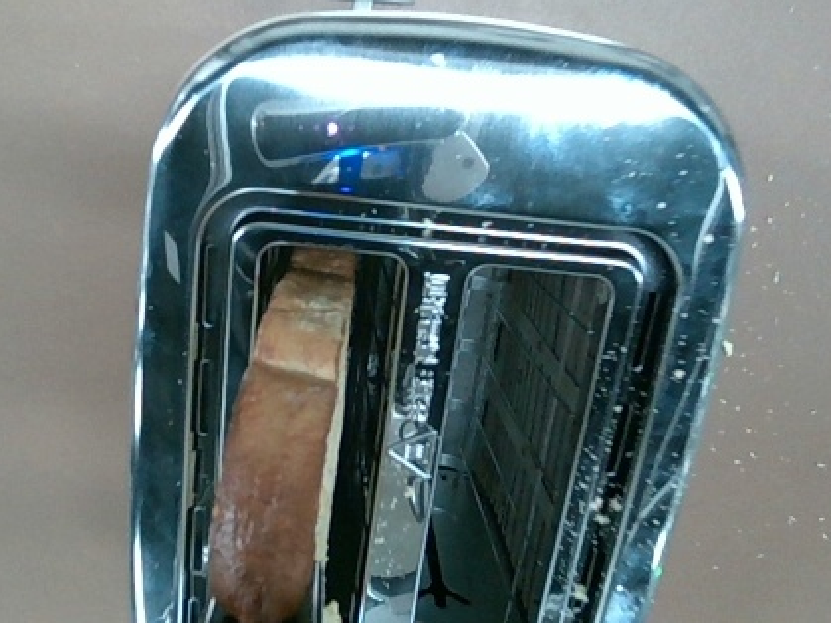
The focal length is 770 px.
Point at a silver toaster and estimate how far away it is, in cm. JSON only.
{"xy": [528, 185], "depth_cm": 18.0}
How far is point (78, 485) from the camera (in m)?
0.42
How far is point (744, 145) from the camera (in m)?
0.35
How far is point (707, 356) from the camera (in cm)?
19.4
